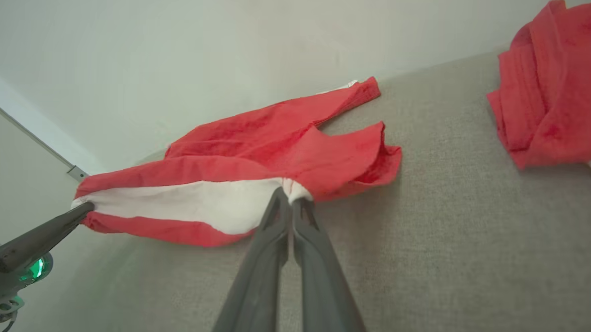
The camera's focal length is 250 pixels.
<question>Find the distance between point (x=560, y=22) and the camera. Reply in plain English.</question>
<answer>From the viewpoint of this photo, point (x=560, y=22) is 17.9 centimeters away.</answer>
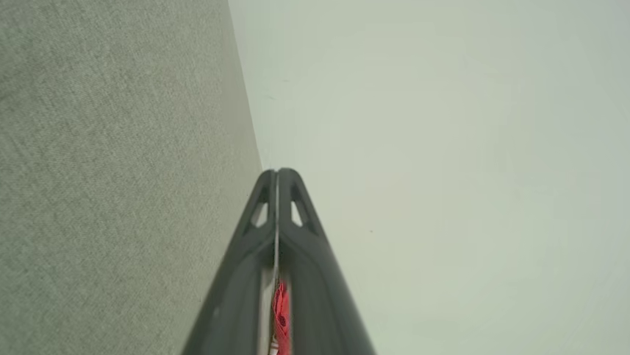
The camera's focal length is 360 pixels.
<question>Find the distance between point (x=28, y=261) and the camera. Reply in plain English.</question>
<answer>From the viewpoint of this photo, point (x=28, y=261) is 14.5 centimeters away.</answer>
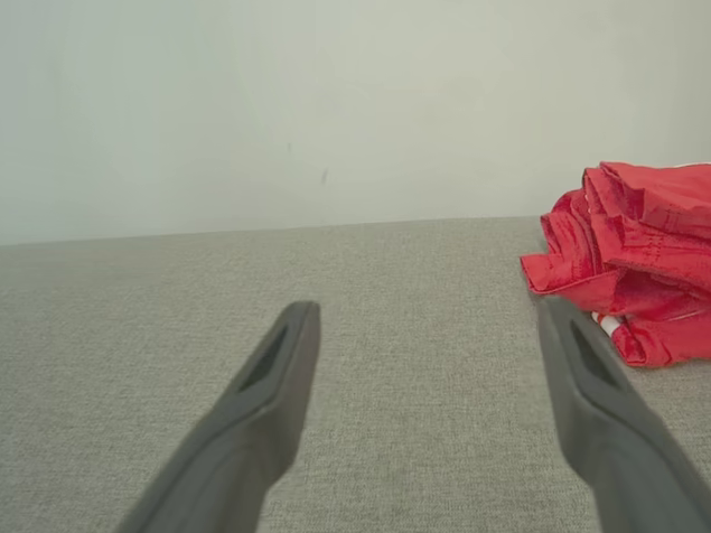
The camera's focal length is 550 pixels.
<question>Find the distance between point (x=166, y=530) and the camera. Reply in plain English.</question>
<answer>From the viewpoint of this photo, point (x=166, y=530) is 6.6 centimeters away.</answer>
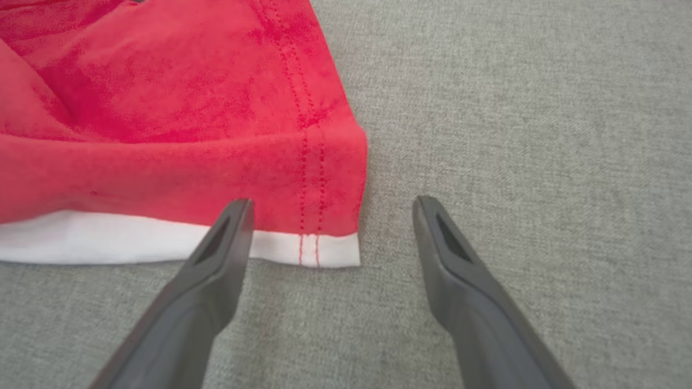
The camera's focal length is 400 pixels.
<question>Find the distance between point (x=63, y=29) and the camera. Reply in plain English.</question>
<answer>From the viewpoint of this photo, point (x=63, y=29) is 18.3 centimeters away.</answer>
